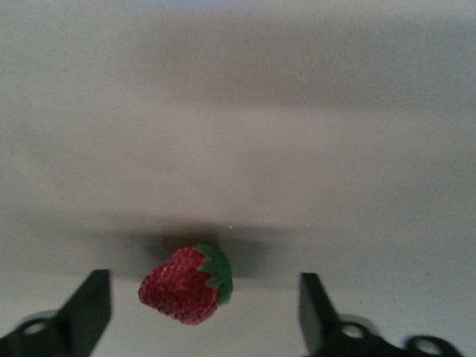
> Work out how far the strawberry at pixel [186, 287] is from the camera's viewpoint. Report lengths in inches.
That's 6in.
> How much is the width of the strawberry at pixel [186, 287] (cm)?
It's about 3cm across.
